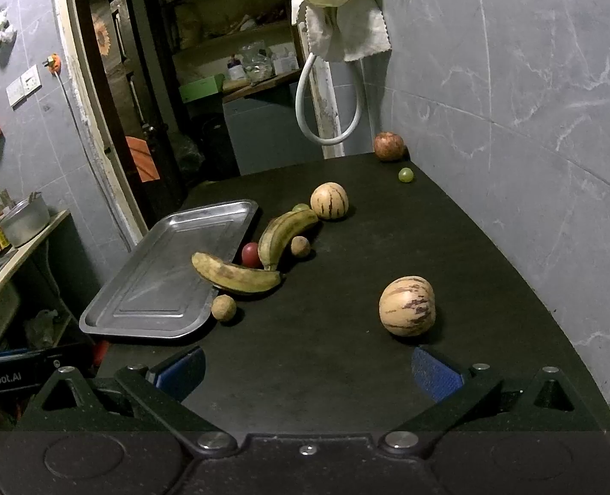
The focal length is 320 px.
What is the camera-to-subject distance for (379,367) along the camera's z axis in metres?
0.24

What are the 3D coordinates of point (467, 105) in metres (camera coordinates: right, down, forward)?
(0.203, -0.184, 0.341)

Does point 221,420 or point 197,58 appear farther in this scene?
point 197,58

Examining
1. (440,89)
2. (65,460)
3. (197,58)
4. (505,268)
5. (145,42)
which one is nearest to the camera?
(65,460)

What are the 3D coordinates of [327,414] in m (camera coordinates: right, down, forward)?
(0.017, 0.125, 0.217)

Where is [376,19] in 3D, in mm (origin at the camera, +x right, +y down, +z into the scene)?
(141, -468, 518)

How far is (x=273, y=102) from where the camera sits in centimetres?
119.7

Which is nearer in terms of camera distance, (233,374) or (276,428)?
(276,428)

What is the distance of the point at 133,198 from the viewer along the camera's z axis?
3.351 ft

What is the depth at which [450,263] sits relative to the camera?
333 millimetres

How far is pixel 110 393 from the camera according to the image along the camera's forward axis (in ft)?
0.23

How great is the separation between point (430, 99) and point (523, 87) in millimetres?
239

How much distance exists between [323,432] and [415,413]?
0.228 ft

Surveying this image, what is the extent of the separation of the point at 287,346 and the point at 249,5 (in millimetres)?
2217

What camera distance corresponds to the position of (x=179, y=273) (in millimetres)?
419

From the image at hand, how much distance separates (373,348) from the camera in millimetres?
261

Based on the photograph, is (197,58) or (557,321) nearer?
(557,321)

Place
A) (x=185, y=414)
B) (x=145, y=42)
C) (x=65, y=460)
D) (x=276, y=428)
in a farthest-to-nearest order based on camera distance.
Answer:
(x=145, y=42), (x=276, y=428), (x=185, y=414), (x=65, y=460)

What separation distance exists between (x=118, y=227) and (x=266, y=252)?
2.968 feet

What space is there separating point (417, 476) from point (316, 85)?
0.95 metres

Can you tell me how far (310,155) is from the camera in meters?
1.33

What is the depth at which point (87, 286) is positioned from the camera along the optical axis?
1.11 meters

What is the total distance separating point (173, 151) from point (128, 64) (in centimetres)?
57.4
